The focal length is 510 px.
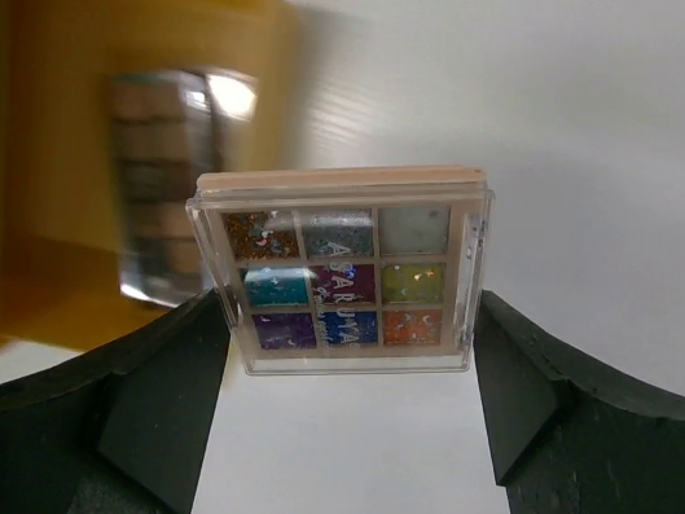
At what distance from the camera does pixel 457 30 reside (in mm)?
250

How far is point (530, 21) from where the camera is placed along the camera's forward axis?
244mm

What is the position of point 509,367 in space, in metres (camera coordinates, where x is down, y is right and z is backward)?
(0.023, 0.035, -0.107)

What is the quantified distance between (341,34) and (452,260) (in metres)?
0.178

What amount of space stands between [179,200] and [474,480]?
0.247 m

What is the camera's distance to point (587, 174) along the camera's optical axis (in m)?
0.259

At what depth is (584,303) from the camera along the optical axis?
27.7 cm

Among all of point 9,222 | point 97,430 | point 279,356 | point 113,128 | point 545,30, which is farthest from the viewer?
point 9,222

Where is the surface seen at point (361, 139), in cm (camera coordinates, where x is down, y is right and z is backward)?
(-6.4, 1.1, -27.2)

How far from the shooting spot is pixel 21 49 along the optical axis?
28.4cm

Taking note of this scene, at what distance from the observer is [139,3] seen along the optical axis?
0.269m

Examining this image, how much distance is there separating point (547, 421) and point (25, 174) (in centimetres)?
32.0

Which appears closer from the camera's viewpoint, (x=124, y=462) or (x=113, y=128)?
(x=124, y=462)

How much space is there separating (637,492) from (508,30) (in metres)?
0.241

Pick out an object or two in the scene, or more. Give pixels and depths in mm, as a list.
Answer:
- small square palette (339, 279): 130 mm

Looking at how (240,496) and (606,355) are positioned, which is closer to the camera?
(606,355)

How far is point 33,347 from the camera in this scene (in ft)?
1.107

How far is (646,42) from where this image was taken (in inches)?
9.37
